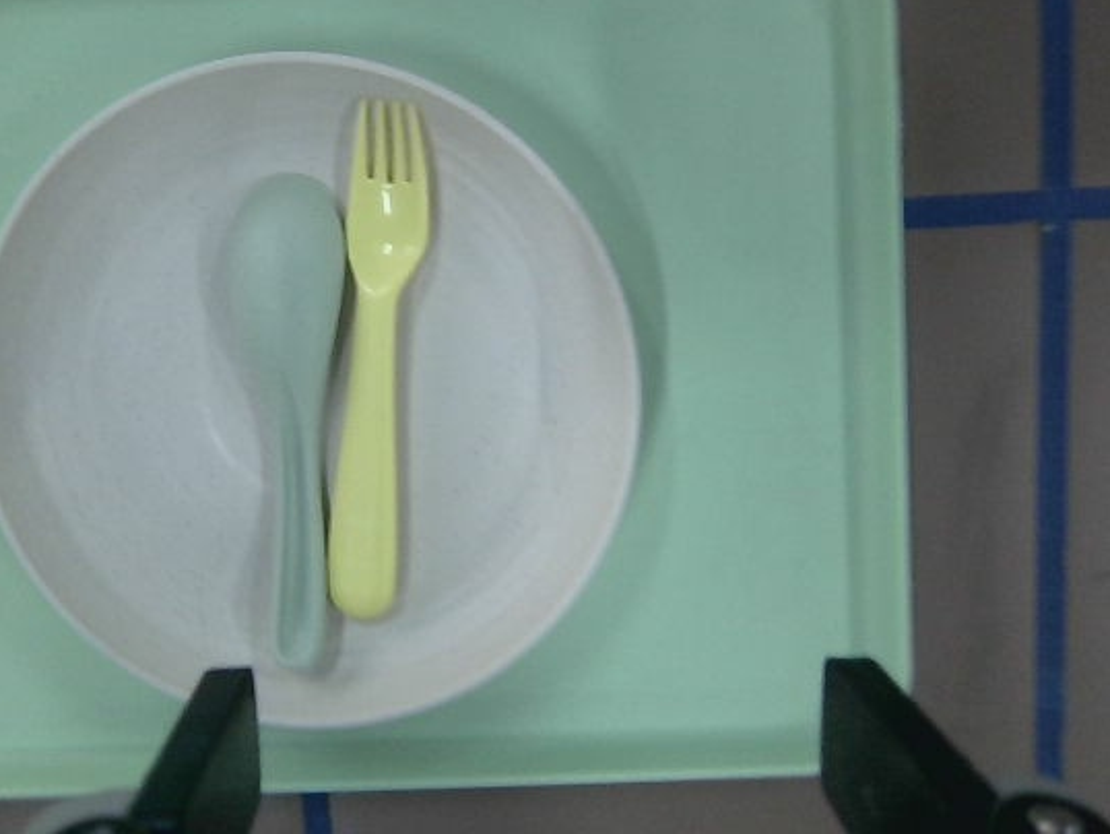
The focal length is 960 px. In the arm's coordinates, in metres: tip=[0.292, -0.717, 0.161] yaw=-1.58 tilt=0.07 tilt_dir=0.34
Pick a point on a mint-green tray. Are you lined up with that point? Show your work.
Mint-green tray: at (694, 60)
Where the gripper would land: (515, 504)
Error right in the image: about 0.058 m
Error up in the image: about 0.138 m
Image right, in the arm's axes = (cos(yaw), sin(yaw)) = (cos(-1.58), sin(-1.58)) = (-0.009, -1.000)
Image up, in the arm's axes = (-sin(yaw), cos(yaw)) = (1.000, -0.009)
Move = error right * image right + error up * image up = 0.058 * (-0.009, -1.000) + 0.138 * (1.000, -0.009) = (0.137, -0.059) m
Target = tip + move = (0.292, -0.717) + (0.137, -0.059) = (0.429, -0.776) m
Length of the move = sqrt(0.137^2 + (-0.059)^2) = 0.149 m
Lined up (within 0.02 m)? 0.149 >= 0.02, so no
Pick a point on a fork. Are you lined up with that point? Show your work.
Fork: at (386, 223)
Where the gripper would land: (515, 504)
Error right in the image: about -0.038 m
Error up in the image: about 0.091 m
Image right, in the arm's axes = (cos(yaw), sin(yaw)) = (cos(-1.58), sin(-1.58)) = (-0.009, -1.000)
Image up, in the arm's axes = (-sin(yaw), cos(yaw)) = (1.000, -0.009)
Move = error right * image right + error up * image up = -0.038 * (-0.009, -1.000) + 0.091 * (1.000, -0.009) = (0.091, 0.037) m
Target = tip + move = (0.292, -0.717) + (0.091, 0.037) = (0.383, -0.680) m
Length of the move = sqrt(0.091^2 + 0.037^2) = 0.098 m
Lined up (within 0.02 m)? 0.098 >= 0.02, so no
